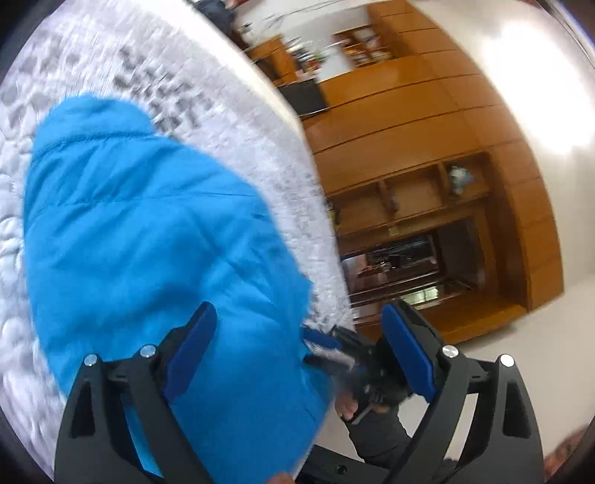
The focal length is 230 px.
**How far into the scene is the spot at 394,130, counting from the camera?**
4.9 ft

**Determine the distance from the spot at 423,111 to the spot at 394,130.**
1.1 ft

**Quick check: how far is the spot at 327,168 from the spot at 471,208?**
4.8 ft

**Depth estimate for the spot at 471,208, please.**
5.6 ft

